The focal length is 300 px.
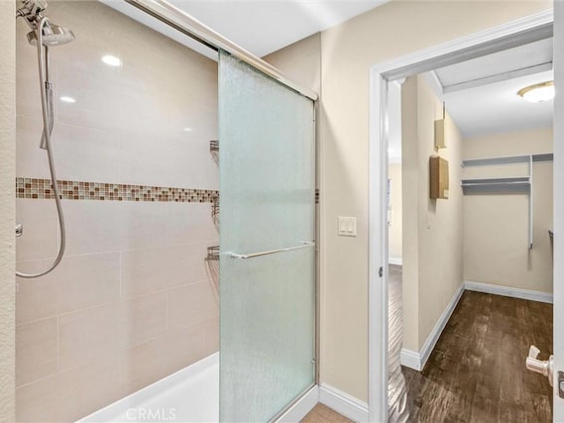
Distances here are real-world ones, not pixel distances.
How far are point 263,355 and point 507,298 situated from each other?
4.31m

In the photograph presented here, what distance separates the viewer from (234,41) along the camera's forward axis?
204cm

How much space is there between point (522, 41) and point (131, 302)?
245 cm

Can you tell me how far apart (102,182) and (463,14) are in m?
2.06

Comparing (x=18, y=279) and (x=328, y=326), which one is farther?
(x=328, y=326)

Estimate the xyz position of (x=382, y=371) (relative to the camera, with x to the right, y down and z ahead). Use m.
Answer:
(0.58, 0.93, 1.74)

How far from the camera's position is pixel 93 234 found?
1632mm

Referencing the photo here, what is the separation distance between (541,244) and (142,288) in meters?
5.12

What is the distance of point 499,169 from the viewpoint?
453 centimetres

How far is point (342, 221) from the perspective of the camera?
1.88 m

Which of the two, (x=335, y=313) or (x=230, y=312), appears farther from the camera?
(x=335, y=313)

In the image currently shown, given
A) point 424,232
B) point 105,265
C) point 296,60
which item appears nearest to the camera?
point 105,265

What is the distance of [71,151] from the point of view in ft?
5.06

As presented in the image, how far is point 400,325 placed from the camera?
327cm

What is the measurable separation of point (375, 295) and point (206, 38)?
5.15ft

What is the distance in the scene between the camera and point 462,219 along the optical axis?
471 cm

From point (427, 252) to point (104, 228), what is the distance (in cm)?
253

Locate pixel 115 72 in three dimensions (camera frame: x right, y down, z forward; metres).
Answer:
(-0.99, -0.82, 1.72)

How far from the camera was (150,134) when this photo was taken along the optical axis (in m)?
1.91

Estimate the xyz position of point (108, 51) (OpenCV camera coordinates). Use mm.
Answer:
(-1007, -929, 1684)

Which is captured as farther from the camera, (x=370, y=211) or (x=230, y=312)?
(x=370, y=211)

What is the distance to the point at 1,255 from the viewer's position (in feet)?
1.37

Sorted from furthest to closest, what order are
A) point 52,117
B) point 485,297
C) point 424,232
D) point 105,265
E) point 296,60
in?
point 485,297
point 424,232
point 296,60
point 105,265
point 52,117
